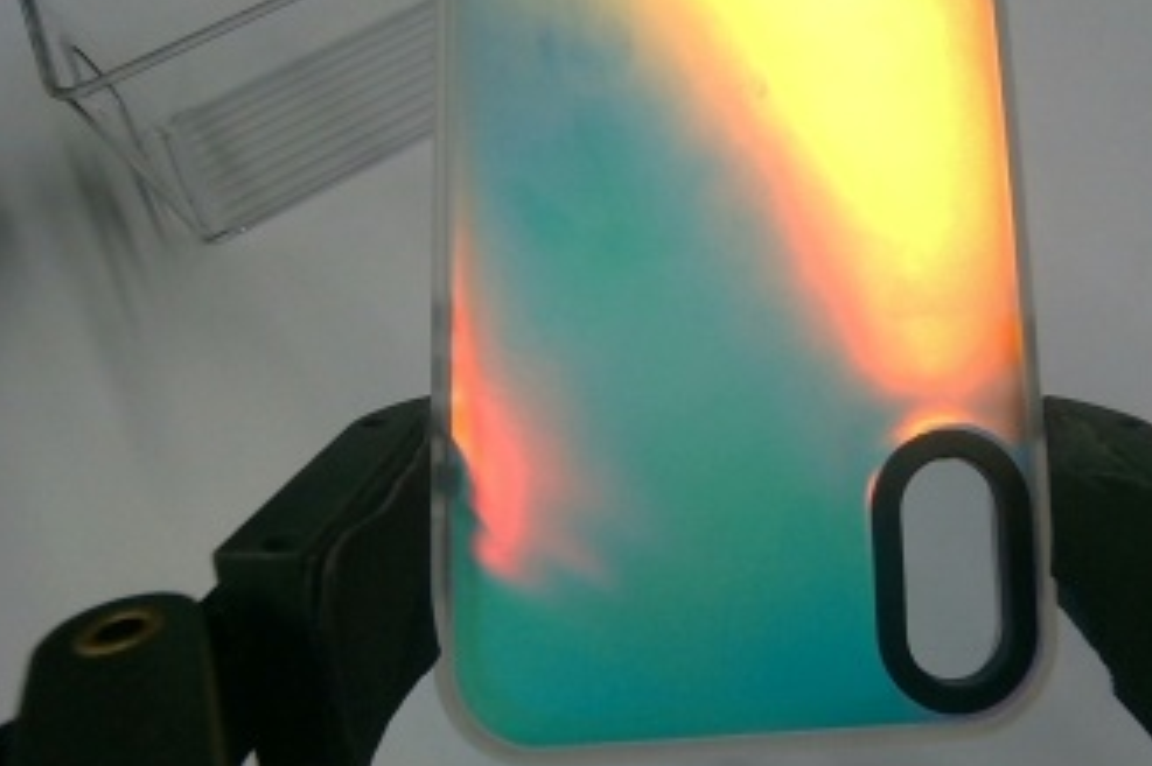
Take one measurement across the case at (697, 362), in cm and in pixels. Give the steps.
Real size ≈ 6.3 cm
Opposite edges: (439, 362), (1034, 362)
Apparent size = 1034 − 439 = 595 px
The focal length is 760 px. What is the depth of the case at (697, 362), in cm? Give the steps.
Depth = focal length × real size ÷ apparent size = 760 × 6.3 ÷ 595 = 8.0 cm
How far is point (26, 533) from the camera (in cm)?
24.5
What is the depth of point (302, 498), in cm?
6.9
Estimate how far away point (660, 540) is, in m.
0.077
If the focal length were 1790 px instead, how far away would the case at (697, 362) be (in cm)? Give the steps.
Depth = focal length × real size ÷ apparent size = 1790 × 6.3 ÷ 595 = 19.0 cm
